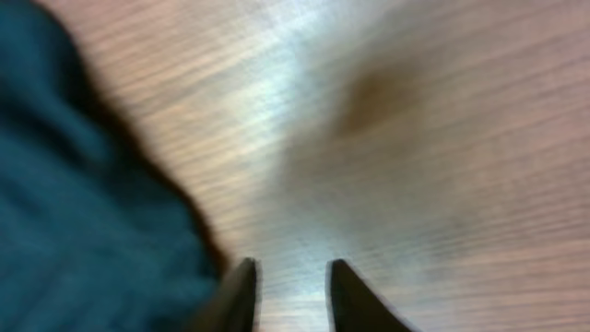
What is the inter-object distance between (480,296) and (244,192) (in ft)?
0.41

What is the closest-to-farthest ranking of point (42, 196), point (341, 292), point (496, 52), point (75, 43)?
point (341, 292) → point (496, 52) → point (75, 43) → point (42, 196)

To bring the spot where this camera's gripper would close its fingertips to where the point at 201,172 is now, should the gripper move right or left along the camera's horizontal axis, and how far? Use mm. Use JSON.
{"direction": "left", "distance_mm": 43}

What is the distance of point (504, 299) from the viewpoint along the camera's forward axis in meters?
0.14

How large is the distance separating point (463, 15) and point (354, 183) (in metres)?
0.08

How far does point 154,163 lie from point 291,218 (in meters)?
0.07

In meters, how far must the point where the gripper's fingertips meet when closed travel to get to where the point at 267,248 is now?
0.06

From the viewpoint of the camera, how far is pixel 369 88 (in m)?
0.12

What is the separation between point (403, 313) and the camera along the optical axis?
0.15m

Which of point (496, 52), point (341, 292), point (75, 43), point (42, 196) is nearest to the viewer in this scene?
point (341, 292)

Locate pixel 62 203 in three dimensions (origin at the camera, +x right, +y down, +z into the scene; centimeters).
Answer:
(-12.1, 2.0, 15.6)

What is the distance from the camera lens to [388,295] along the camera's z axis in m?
0.15

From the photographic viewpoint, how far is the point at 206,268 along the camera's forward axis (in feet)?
0.52

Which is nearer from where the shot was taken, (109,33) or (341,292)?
(341,292)

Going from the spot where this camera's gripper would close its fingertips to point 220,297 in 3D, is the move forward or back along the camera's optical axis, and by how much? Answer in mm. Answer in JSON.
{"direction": "back", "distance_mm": 29}

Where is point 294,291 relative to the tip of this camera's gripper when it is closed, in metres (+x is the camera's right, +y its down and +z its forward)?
(0.001, 0.033, 0.064)

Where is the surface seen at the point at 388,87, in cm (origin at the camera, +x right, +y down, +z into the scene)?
(3.9, -3.1, 12.0)

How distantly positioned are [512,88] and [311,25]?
8.1 cm

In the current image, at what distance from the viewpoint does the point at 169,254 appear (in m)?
0.16

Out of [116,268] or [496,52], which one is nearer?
[496,52]

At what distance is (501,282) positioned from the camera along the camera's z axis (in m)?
0.14

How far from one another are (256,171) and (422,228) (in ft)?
0.27

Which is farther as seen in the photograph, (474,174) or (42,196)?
(42,196)

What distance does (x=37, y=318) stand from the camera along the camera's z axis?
0.631 feet

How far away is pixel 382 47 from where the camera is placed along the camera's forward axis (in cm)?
11.6

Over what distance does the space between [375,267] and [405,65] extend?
0.10 meters

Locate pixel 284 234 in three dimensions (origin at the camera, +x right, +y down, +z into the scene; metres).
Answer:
(-0.004, 0.035, 0.148)
